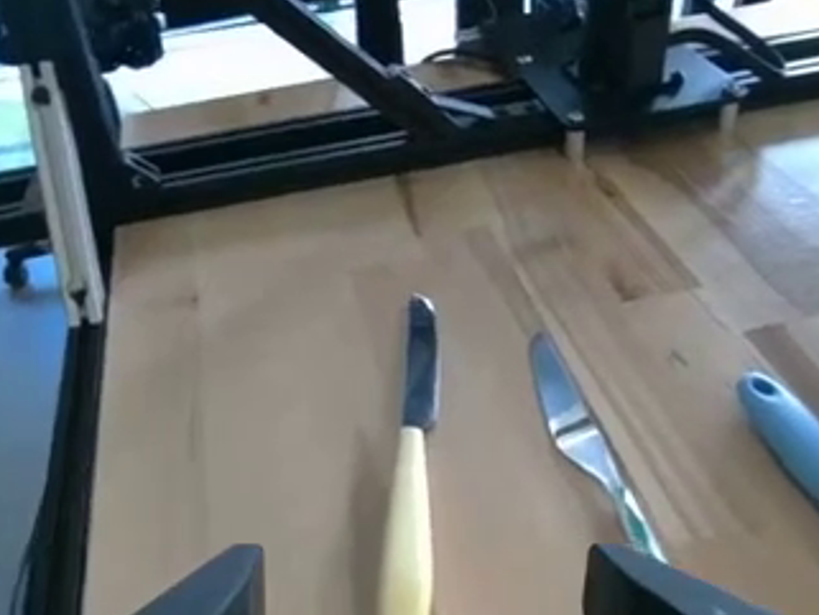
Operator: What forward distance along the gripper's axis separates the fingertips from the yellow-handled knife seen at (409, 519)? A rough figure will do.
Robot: 20 cm.
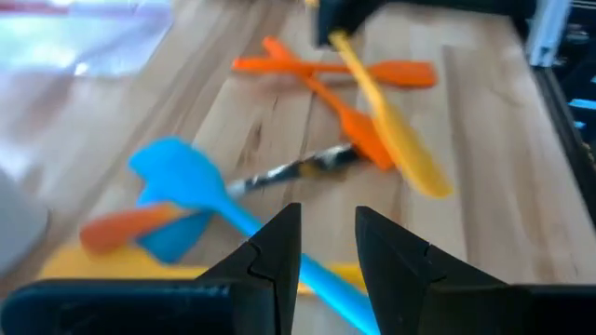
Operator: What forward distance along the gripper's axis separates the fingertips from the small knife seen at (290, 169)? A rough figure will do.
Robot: 12 cm.
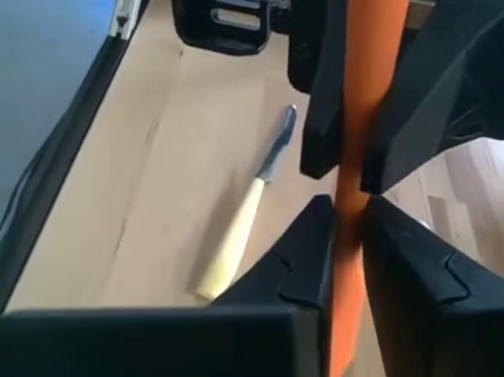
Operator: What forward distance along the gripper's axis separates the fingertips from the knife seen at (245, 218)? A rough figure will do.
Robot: 21 cm.
